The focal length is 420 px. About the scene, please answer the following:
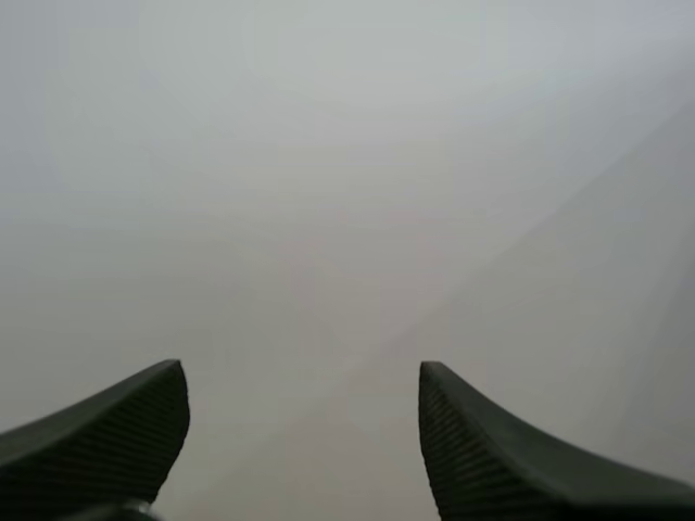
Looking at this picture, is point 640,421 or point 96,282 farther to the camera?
point 640,421

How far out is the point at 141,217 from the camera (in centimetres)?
34.4

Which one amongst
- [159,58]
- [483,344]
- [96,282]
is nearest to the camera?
[159,58]

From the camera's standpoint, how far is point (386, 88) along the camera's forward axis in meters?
0.34

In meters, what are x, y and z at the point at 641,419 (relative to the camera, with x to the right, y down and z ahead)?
(0.297, 0.158, 0.425)

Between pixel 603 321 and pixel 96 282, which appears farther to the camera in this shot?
pixel 603 321

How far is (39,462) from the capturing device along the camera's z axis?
0.07m

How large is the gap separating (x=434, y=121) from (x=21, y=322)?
0.39 m

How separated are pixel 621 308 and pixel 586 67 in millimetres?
221

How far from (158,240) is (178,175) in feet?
0.19

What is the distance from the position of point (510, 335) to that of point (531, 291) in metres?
0.05

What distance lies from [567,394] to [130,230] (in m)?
0.43

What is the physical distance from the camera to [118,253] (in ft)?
1.14

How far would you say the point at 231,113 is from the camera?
33.4 centimetres

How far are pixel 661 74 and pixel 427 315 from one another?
28.5 cm

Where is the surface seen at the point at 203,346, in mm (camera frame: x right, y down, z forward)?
(-130, 73, 373)

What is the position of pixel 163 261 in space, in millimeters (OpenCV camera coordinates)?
(-157, -3, 353)

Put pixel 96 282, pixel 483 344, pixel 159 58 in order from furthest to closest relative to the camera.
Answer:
1. pixel 483 344
2. pixel 96 282
3. pixel 159 58

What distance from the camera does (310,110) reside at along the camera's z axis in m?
0.34

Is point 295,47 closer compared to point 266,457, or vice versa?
point 295,47

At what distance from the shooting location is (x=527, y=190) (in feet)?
1.20

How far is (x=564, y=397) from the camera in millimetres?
411

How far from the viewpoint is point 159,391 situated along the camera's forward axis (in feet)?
0.33
